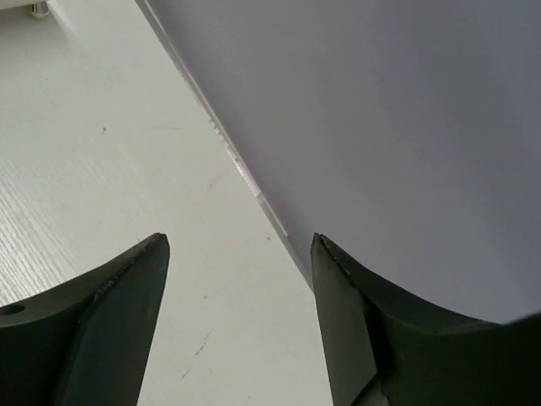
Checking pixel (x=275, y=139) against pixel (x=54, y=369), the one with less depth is pixel (x=54, y=369).
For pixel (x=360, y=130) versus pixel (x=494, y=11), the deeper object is pixel (x=360, y=130).
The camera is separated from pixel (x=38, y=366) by 61 millimeters.
